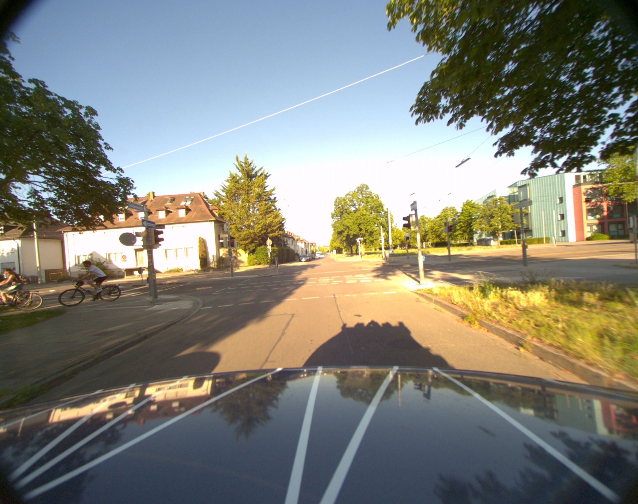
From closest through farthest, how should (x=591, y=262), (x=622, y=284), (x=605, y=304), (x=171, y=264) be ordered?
1. (x=605, y=304)
2. (x=622, y=284)
3. (x=591, y=262)
4. (x=171, y=264)

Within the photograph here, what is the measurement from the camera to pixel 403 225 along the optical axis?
874cm

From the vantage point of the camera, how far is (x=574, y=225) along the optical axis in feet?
139

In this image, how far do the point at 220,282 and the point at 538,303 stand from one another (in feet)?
54.2

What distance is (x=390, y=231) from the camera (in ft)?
119

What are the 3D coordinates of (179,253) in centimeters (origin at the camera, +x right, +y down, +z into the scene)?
(-2120, -19, 3370)

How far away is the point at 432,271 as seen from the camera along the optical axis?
14237 millimetres

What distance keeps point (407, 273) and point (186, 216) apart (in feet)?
112

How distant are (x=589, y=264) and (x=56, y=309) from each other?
2555cm

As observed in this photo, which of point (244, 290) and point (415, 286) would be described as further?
point (244, 290)

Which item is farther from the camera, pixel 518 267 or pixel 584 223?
pixel 584 223

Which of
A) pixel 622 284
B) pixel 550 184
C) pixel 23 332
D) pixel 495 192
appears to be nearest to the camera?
pixel 23 332

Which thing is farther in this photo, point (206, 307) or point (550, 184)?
point (550, 184)

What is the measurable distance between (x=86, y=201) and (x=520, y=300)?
1436cm

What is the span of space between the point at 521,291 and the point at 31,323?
14966mm

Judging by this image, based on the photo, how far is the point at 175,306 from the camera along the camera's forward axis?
8.75 meters

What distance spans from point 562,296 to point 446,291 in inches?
120

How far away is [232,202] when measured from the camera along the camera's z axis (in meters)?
32.0

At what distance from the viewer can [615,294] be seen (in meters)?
5.46

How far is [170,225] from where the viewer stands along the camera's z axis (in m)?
33.1

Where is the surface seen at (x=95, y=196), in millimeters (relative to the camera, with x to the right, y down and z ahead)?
(-8720, -2238, 8677)

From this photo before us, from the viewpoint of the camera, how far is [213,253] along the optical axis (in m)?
33.1

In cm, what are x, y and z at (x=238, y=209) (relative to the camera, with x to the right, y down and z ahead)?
(-1121, -612, 3058)
